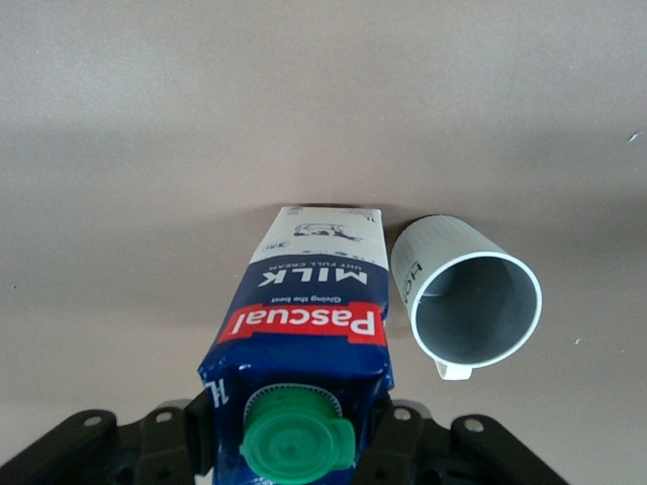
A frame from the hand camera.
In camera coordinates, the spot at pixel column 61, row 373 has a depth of 374 millimeters.
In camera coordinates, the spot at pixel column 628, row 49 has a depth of 283 millimeters.
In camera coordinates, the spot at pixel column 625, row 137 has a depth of 305 millimeters.
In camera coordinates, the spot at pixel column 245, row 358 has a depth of 122 millimeters.
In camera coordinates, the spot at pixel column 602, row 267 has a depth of 342 millimeters.
